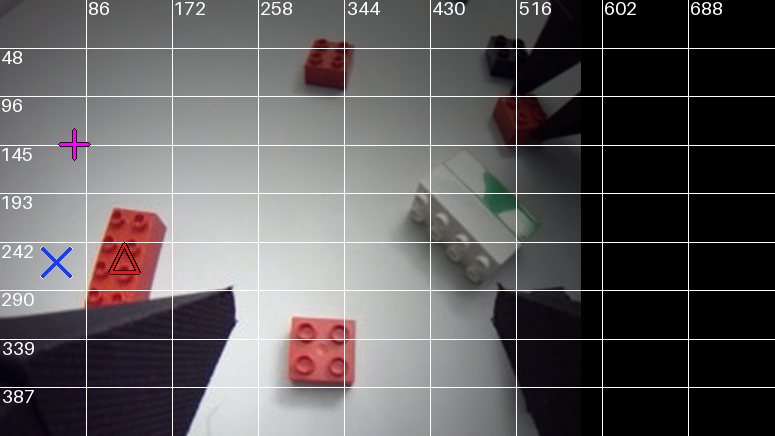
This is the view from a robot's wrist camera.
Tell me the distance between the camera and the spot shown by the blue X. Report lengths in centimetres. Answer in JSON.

{"result_cm": 24.8}

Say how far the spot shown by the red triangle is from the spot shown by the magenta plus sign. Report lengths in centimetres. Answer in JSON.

{"result_cm": 12.8}

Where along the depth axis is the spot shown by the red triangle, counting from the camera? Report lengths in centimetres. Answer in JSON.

{"result_cm": 22.4}

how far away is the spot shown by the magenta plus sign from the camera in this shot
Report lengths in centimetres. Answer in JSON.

{"result_cm": 29.3}

